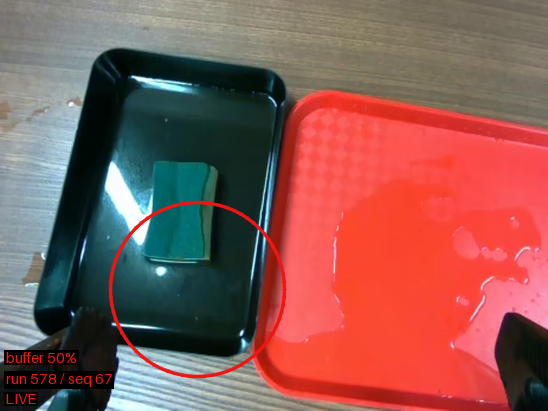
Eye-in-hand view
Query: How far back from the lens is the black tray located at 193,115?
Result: about 399 mm
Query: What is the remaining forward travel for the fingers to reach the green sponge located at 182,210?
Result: about 242 mm
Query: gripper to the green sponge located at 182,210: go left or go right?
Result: left
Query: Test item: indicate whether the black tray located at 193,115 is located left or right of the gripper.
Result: left
